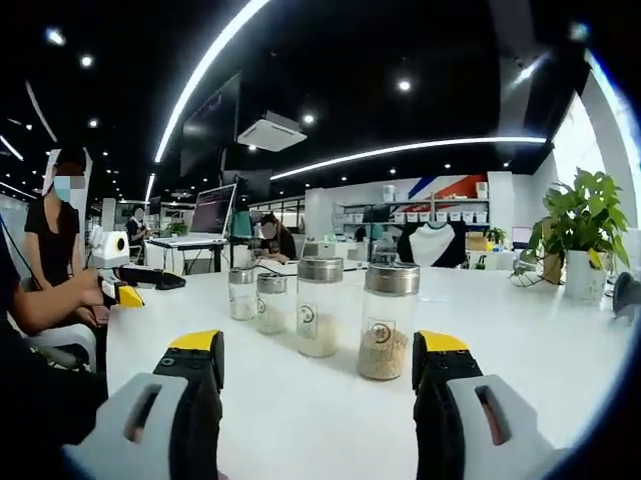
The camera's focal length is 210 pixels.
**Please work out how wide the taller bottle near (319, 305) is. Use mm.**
47 mm

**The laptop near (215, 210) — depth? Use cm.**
85.4 cm

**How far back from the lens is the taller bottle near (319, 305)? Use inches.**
8.7 in

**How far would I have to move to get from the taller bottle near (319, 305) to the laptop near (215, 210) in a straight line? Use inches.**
31.7 in

